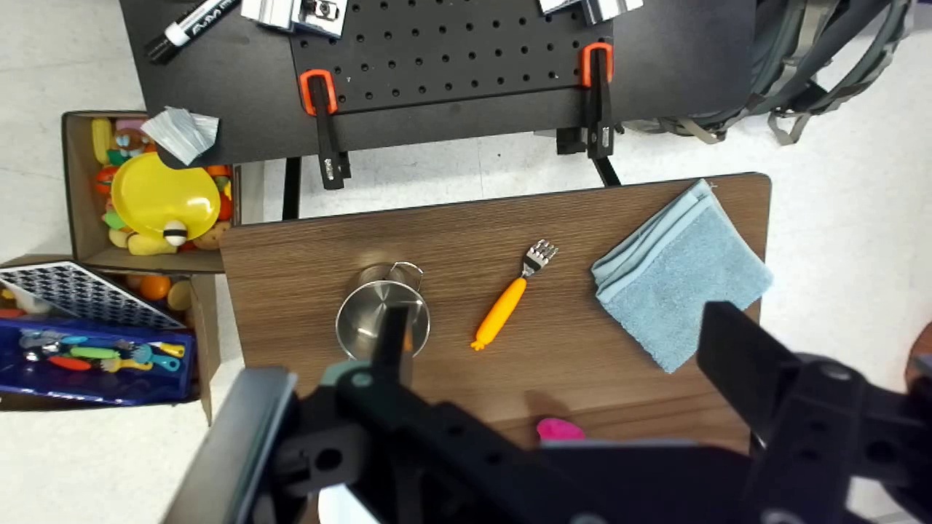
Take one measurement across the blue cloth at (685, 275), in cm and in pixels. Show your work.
Actual size ≈ 16.4 cm
Opposite edges: (621, 327), (738, 234)
Size in the image = √((738 - 621)² + (327 - 234)²) = 149 px
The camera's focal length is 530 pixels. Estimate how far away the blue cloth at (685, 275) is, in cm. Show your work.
Distance = focal length × actual size / size in the image = 530 × 16.4 / 149 = 58.3 cm
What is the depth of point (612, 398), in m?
0.69
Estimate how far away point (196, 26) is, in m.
0.47
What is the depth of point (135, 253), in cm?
105.8
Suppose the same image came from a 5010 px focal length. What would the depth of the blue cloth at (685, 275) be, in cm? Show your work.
Distance = focal length × actual size / size in the image = 5010 × 16.4 / 149 = 551.4 cm
